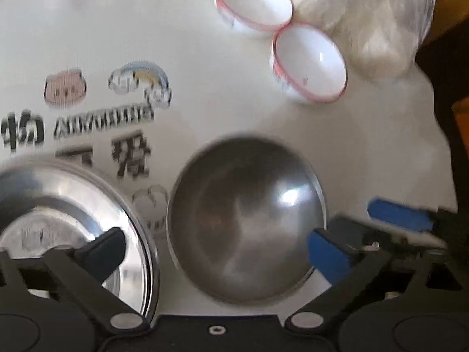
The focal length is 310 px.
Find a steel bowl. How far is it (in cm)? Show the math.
Position in the image: (247, 202)
Edges: (221, 300), (268, 140)
Span in the image = √((268 − 221)² + (300 − 140)²) = 167 px
Physical span ≈ 12.4 cm
Depth = focal length × physical span ÷ span in the image = 310 × 12.4 ÷ 167 = 23.0 cm
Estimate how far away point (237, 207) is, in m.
0.233
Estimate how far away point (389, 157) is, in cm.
34.6
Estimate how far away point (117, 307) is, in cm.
6.4
